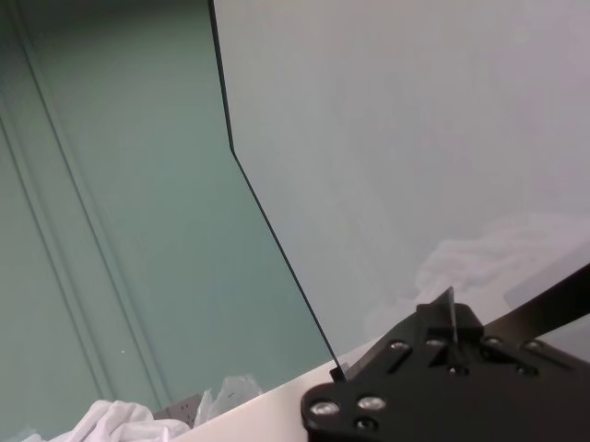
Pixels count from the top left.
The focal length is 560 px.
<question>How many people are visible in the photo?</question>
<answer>None are visible.</answer>
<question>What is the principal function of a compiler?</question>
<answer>A compiler translates source code into a lower-level form, such as machine code, that a computer can execute.</answer>
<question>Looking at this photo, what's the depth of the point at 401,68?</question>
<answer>Roughly 271 mm.</answer>
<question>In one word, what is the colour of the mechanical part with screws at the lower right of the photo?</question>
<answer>Black</answer>
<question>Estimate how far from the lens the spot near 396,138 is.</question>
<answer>Roughly 306 mm.</answer>
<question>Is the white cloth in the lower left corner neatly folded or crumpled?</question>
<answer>The white cloth is crumpled.</answer>
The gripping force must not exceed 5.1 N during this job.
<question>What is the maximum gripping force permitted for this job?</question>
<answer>The maximum permitted gripping force is 5.1 N.</answer>
